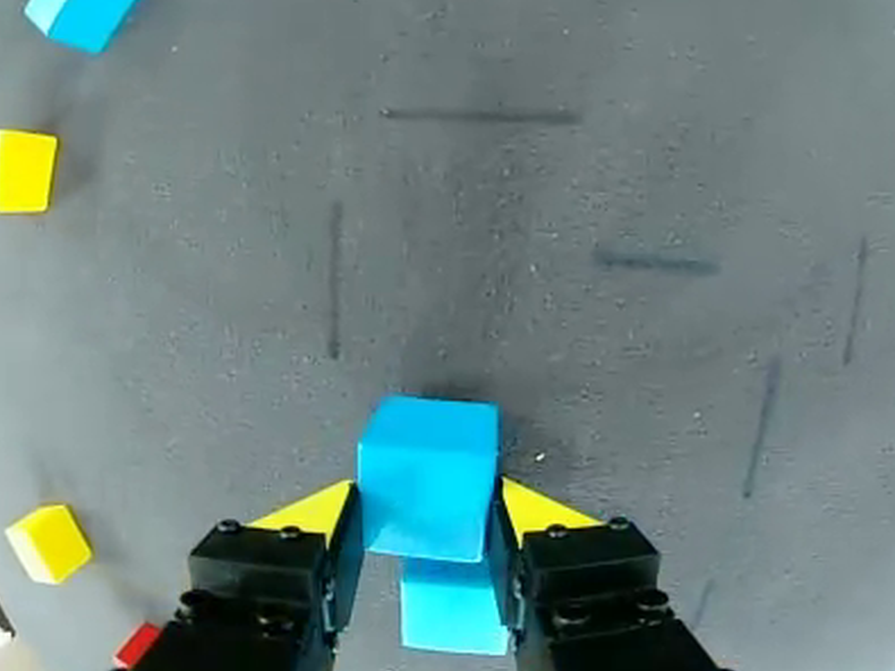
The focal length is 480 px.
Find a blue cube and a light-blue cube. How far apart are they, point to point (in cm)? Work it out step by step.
Blue cube: at (449, 601), depth ≈ 10.8 cm
Light-blue cube: at (429, 452), depth ≈ 9.3 cm
Difference in the image plane ≈ 4.7 cm
Depth difference = 10.8 − 9.3 = 1.5 cm
Straight-line distance = √(difference in the image plane² + depth difference²) = √(4.7² + 1.5²) = 4.9 cm
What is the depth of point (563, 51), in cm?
11.2
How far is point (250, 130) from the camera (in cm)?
12.6
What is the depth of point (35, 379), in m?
0.16
